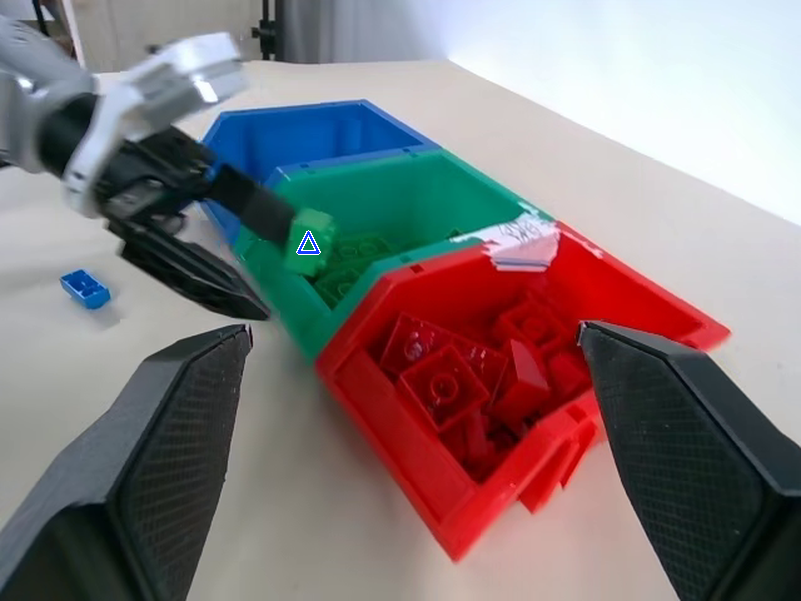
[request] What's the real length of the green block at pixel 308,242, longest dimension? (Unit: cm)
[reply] 4 centimetres.
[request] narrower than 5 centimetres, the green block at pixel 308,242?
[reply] Yes.
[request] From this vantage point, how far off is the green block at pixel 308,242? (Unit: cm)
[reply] 27 centimetres.
